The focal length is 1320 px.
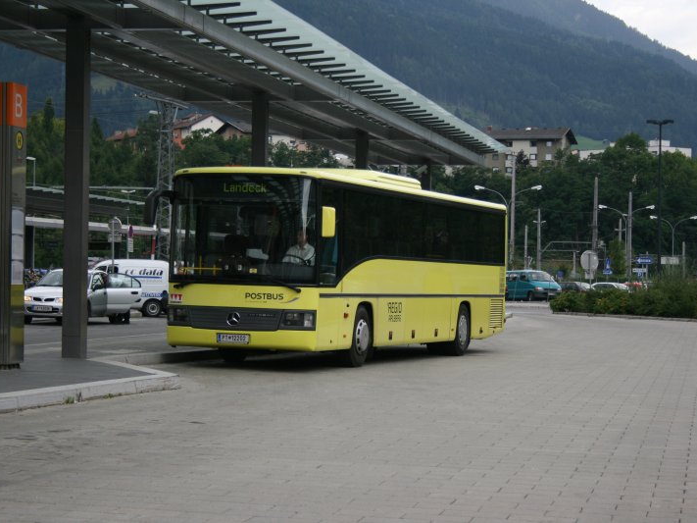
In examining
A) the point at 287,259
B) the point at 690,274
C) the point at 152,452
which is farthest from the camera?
the point at 690,274

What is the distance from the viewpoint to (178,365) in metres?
21.1

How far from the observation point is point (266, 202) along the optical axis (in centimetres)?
2041

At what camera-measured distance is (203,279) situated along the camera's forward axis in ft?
66.8

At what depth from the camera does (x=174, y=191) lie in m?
21.0

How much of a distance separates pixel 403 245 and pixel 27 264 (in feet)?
172

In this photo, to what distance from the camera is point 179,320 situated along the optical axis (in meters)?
20.5

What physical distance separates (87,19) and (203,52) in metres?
2.99

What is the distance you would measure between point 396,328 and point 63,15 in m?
7.91

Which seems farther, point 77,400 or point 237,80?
point 237,80

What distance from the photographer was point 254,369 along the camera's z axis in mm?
20814

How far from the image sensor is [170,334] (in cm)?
2054

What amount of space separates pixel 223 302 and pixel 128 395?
460cm

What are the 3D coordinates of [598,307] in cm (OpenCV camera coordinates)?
(1095, 202, 5811)

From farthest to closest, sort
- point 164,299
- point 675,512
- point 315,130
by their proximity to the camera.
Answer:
point 164,299 > point 315,130 > point 675,512

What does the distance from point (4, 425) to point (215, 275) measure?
816 centimetres

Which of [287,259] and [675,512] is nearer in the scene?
[675,512]

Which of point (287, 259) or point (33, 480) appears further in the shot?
point (287, 259)

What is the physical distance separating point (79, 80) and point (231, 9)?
268 centimetres

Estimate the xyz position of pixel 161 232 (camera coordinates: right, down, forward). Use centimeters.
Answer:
(-882, -139, 6229)

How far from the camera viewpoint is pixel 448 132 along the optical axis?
114ft

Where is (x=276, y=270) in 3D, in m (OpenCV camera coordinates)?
(-1.09, 0.13, 20.08)

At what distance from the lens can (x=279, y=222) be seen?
2029cm
